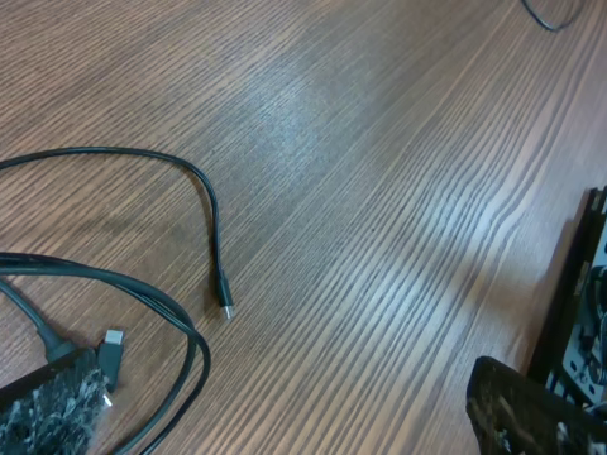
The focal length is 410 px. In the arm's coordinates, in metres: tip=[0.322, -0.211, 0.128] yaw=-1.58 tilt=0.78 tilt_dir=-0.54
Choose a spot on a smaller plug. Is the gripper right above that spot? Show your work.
Smaller plug: pixel (110, 348)
Where the gripper would land: (165, 335)
Error right in the picture ≈ -0.027 m
Error up in the picture ≈ -0.005 m
Picture right, in the arm's axes = (cos(yaw), sin(yaw)) = (cos(-1.58), sin(-1.58)) = (-0.009, -1.000)
Picture up, in the arm's axes = (-sin(yaw), cos(yaw)) = (1.000, -0.009)
Move = error right × picture right + error up × picture up = -0.027 × (-0.009, -1.000) + (-0.005) × (1.000, -0.009) = (-0.005, 0.027) m
Goal = tip + move = (0.322, -0.211) + (-0.005, 0.027) = (0.317, -0.184) m
Distance to move = √((-0.005)² + 0.027²) = 0.027 m
Lined up (within 0.02 m)? 0.027 ≥ 0.02, so no
